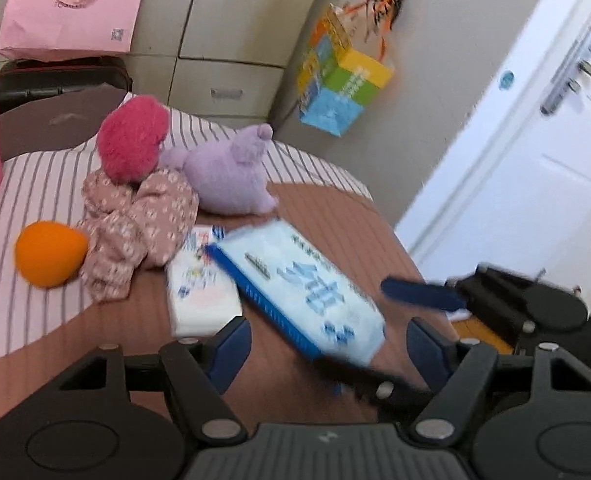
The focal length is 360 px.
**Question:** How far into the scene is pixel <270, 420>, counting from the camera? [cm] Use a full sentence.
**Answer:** Looking through the camera, pixel <270, 420> is about 19.1 centimeters away.

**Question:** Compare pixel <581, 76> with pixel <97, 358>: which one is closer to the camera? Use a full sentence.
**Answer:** Checking pixel <581, 76> against pixel <97, 358>, the one with less depth is pixel <97, 358>.

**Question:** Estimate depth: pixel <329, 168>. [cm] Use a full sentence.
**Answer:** Seen from the camera, pixel <329, 168> lies at a depth of 41.3 centimeters.

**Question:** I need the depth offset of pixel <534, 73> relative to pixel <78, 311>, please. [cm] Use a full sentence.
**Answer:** From the camera, pixel <534, 73> is more distant than pixel <78, 311> by 29.1 centimeters.

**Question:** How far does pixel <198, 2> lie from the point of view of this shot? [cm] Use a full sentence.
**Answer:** Judging by eye, pixel <198, 2> is 76.8 centimeters from the camera.

